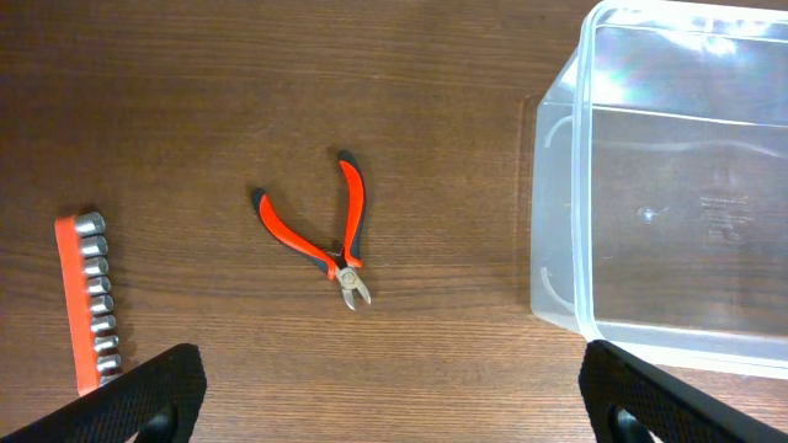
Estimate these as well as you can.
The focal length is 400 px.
Does the distance from the fingertips to the container at (660,207), in a straight line, come to at most 55cm? Yes or no? Yes.
Which way across the photo must the orange pliers at (337,268) be dragged so that it reaches the container at (660,207)? Answer right or left. right
